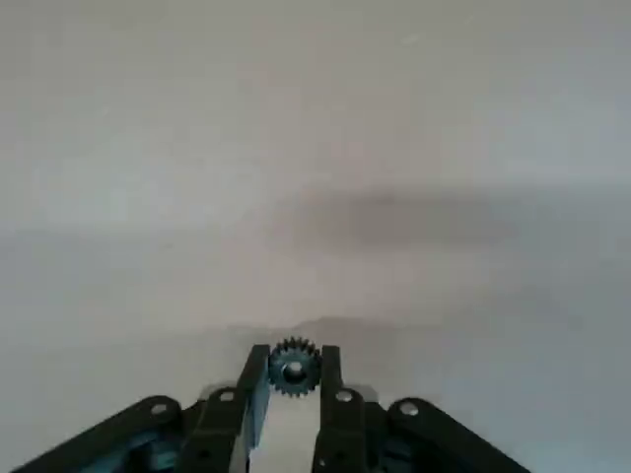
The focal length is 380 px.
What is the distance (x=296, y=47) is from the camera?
185mm

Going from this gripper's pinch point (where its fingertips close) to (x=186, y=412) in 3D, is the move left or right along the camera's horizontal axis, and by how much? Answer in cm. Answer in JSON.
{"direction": "left", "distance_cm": 3.0}

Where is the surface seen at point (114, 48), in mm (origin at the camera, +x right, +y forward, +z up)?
(-100, 188, 96)

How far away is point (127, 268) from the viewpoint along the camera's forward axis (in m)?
0.198

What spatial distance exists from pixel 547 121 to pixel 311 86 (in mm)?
117

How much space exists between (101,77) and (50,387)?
0.166 meters

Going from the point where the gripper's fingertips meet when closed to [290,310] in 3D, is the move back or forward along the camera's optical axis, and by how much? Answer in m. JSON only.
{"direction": "forward", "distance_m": 0.042}

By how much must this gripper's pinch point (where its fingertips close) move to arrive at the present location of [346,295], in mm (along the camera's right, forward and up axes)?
(23, 40, 23)

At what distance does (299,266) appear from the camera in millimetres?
196

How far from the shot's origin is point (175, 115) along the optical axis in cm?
19.0

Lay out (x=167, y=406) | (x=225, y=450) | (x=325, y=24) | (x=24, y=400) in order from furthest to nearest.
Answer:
(x=24, y=400)
(x=325, y=24)
(x=167, y=406)
(x=225, y=450)

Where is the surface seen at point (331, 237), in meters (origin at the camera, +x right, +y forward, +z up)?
(0.007, 0.194, 0.002)

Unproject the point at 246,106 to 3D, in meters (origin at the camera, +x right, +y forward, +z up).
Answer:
(-0.035, 0.189, 0.067)

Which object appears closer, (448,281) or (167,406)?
(167,406)

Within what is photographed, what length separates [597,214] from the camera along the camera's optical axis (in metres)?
0.189

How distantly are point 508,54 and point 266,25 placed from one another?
0.118m

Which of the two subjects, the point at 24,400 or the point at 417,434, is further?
the point at 24,400

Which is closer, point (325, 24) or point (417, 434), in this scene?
point (417, 434)

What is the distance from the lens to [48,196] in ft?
0.641

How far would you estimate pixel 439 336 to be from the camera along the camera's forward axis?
0.197 metres

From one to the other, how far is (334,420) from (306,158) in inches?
5.06

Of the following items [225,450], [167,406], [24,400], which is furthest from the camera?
[24,400]

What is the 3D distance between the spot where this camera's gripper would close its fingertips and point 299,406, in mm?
59

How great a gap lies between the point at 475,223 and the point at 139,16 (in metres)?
0.195

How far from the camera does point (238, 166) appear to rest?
19.2cm

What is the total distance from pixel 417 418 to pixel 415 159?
0.419ft

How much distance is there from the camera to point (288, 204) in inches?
7.59
